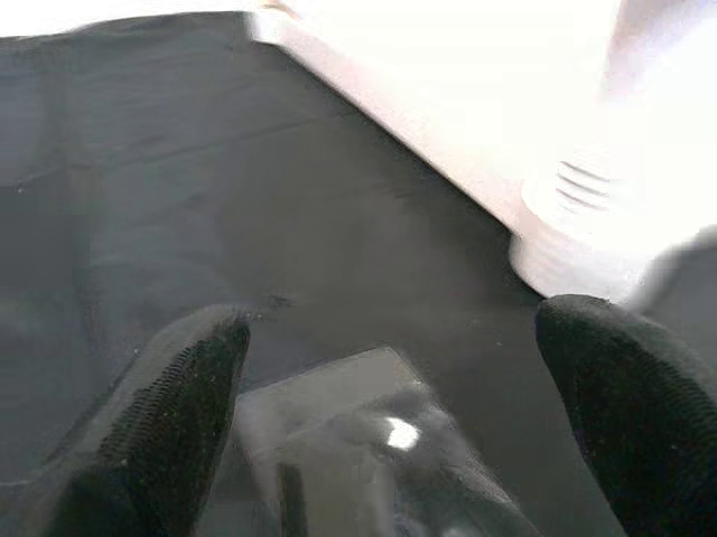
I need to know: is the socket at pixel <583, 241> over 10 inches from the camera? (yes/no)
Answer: No
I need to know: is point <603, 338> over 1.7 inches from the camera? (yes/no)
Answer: Yes
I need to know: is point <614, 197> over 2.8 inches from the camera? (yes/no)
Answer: Yes
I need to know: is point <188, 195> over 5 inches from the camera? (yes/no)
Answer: Yes
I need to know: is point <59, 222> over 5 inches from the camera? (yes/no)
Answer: Yes
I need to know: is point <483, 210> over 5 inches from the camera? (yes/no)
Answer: Yes
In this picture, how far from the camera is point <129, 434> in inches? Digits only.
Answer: 2.4
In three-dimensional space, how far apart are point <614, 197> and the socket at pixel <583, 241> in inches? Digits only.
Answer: 0.8
